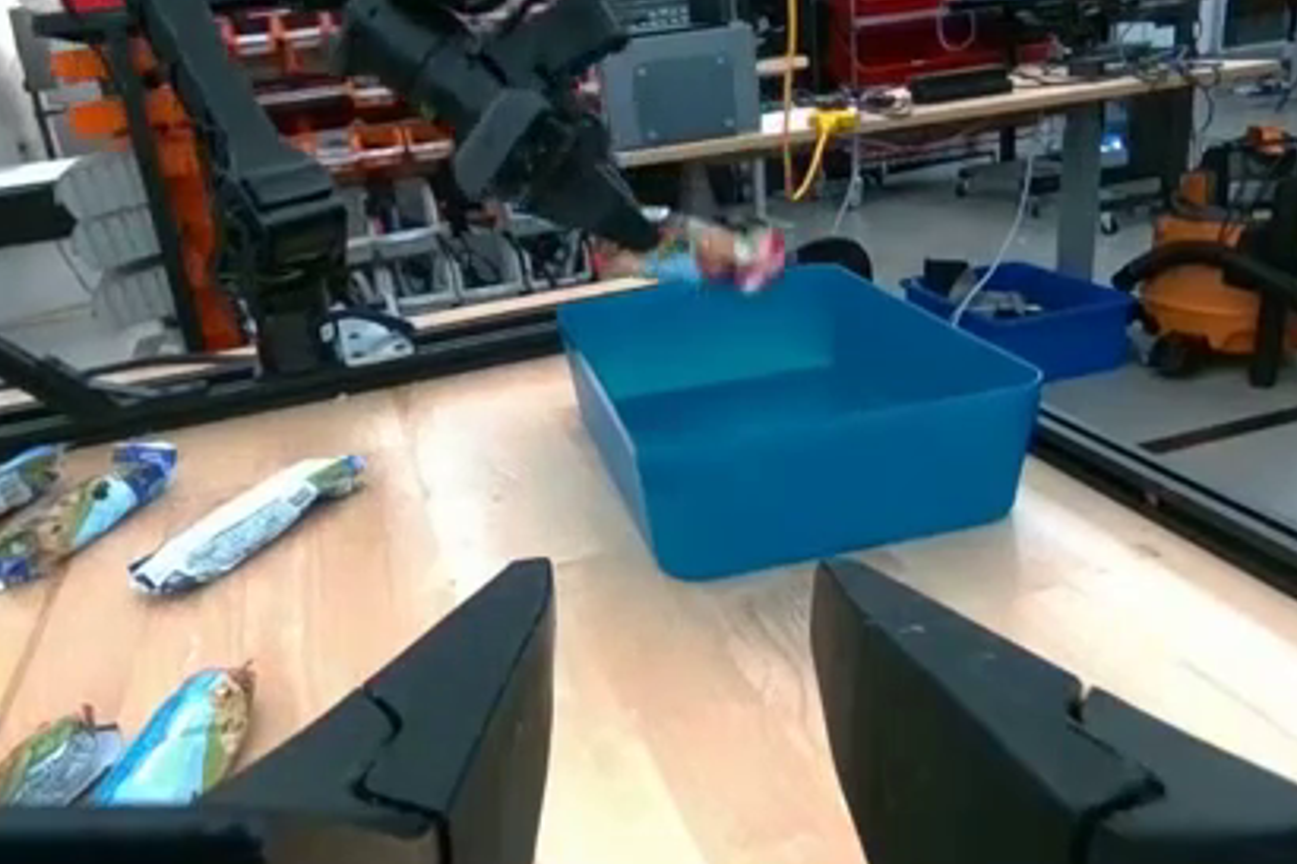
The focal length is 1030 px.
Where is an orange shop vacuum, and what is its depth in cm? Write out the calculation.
Location: (1238, 276)
Edges: (1209, 150), (1276, 378)
Size in pixels = √((1276 - 1209)² + (378 - 150)²) = 238 px
True size ≈ 56.5 cm
Depth = focal length × true size / size in pixels = 1030 × 56.5 / 238 = 244.5 cm
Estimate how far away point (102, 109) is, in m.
2.364
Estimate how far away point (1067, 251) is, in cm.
298.2
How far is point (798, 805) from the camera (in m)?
0.327
